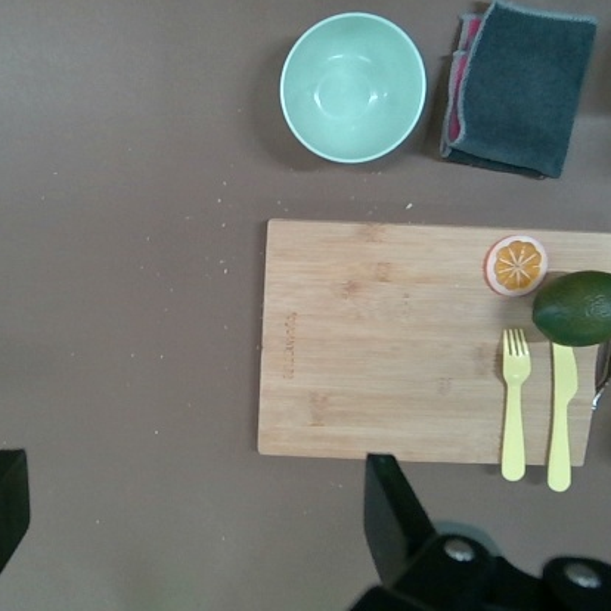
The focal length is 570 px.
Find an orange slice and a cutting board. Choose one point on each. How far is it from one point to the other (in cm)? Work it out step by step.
Orange slice: pixel (517, 263), depth ≈ 52.3 cm
Cutting board: pixel (385, 319), depth ≈ 54.1 cm
Offset in the image plane ≈ 12.9 cm
Depth offset = 54.1 - 52.3 = 1.8 cm
Distance = sqrt(offset in the image plane^2 + depth offset^2) = sqrt(12.9^2 + 1.8^2) = 13.0 cm
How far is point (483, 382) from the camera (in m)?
0.551
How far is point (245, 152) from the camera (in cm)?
53.0
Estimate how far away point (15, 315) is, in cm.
56.6
